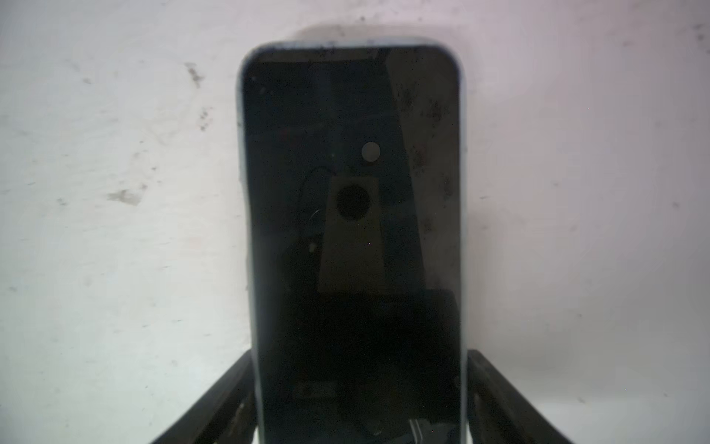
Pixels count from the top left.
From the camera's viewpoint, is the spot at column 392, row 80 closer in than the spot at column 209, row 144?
Yes.
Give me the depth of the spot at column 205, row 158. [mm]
108 millimetres.
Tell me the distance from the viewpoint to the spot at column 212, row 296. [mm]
116 millimetres.
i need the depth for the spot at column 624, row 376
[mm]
98 millimetres.
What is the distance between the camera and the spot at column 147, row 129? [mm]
109 millimetres.
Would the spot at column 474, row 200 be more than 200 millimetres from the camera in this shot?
No.
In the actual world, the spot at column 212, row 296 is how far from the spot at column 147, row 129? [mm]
75 millimetres.
